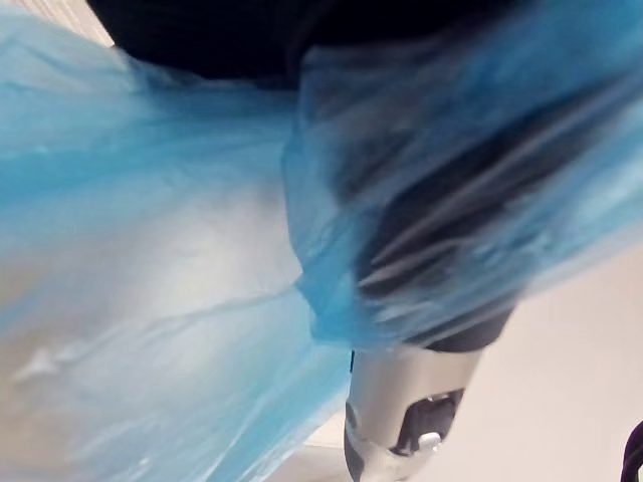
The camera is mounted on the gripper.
Using depth, how far is the point at column 314, row 72 from the point at column 374, row 283?
(A) 15 centimeters
(B) 8 centimeters

B

What is the distance between the point at column 349, row 98 and the point at column 278, row 117, measured point to point?
(A) 4 centimeters
(B) 3 centimeters
(C) 6 centimeters

C

Compute the depth of the point at column 119, row 40 in camera coordinates.
(A) 13 centimeters
(B) 8 centimeters

B

Tell me which of the point at column 278, row 117 and the point at column 374, row 283 sits nearer to the lens.
(A) the point at column 374, row 283
(B) the point at column 278, row 117

B

What's the depth to the point at column 314, row 72?
(A) 4 centimeters
(B) 1 centimeter
(C) 9 centimeters
(D) 2 centimeters

C

The point at column 349, row 98 — depth?
(A) 6 centimeters
(B) 10 centimeters
(C) 4 centimeters

A

